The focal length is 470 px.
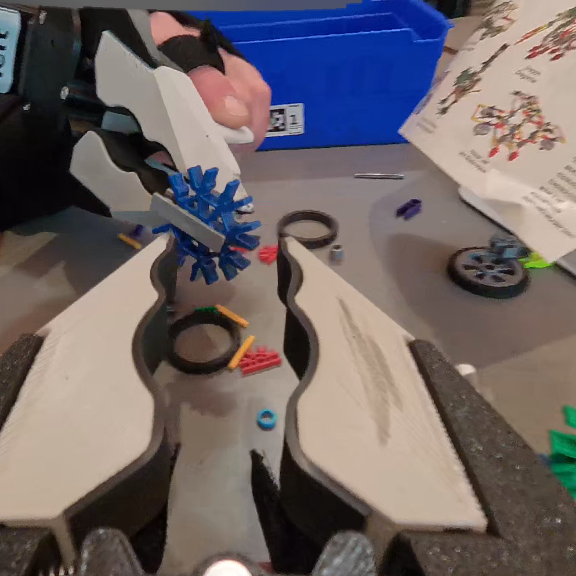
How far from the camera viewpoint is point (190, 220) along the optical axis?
0.146 m

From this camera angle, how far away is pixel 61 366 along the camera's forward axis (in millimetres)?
81

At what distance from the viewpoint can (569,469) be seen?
11.8cm

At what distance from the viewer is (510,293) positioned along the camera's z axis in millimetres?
294

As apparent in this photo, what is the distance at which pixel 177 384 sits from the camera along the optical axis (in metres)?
0.244

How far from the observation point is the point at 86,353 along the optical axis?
8.5 centimetres

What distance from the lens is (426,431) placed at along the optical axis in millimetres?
79

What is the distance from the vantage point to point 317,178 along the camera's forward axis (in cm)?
42.6
